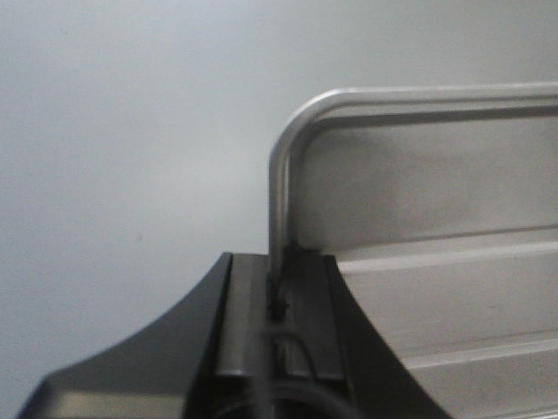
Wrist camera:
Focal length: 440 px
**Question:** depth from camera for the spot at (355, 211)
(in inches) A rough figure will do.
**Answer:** Estimated at 5 in.

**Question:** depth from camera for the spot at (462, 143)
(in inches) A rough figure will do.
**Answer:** Estimated at 6 in.

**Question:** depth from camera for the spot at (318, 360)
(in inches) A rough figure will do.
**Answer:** Estimated at 3 in.

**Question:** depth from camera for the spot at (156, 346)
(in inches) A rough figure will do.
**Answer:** Estimated at 3 in.

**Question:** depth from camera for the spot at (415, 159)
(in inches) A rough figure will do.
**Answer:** Estimated at 5 in.

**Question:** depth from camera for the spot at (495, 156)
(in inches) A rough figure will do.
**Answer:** Estimated at 6 in.

